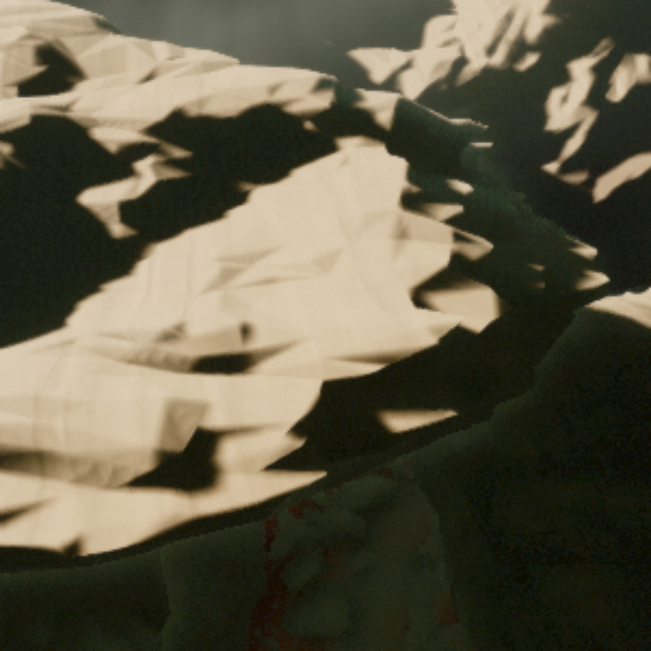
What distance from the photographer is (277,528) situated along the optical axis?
1489 inches

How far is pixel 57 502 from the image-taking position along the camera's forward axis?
10.2 meters

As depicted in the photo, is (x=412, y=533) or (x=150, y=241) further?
(x=412, y=533)

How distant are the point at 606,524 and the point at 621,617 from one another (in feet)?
7.49

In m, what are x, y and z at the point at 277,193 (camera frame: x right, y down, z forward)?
(-1.04, -2.90, 14.75)

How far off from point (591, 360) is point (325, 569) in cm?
1851

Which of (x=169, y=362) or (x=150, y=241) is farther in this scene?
(x=150, y=241)

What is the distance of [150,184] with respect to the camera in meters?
14.6

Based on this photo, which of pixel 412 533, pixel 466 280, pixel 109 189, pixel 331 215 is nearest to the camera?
pixel 466 280

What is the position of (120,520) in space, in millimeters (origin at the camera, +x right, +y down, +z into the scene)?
(-2773, 2504, 9850)

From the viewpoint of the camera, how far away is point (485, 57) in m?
54.2

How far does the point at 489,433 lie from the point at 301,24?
4831 centimetres

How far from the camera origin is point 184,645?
23525mm

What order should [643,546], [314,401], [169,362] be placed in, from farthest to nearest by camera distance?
[643,546] > [169,362] > [314,401]

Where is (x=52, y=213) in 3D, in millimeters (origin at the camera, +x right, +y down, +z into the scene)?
(-5846, -2426, 14374)

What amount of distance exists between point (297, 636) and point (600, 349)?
1723cm

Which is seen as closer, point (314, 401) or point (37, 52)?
point (314, 401)

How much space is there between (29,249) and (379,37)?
53.4 metres

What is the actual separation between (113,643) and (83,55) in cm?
1406

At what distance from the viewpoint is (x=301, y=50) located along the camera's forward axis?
5753cm

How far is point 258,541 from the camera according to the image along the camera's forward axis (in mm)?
31778

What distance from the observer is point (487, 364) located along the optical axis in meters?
12.1

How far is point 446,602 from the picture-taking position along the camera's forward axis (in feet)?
93.2
